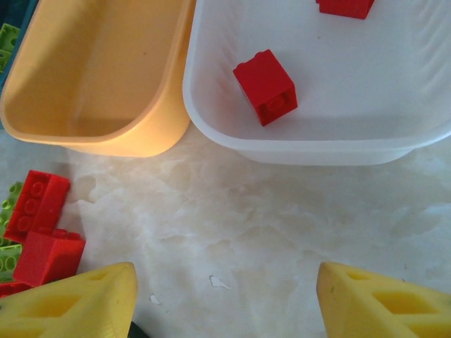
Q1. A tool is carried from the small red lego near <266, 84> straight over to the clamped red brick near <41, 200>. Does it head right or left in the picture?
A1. left

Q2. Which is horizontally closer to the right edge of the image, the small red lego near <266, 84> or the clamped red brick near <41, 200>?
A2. the small red lego

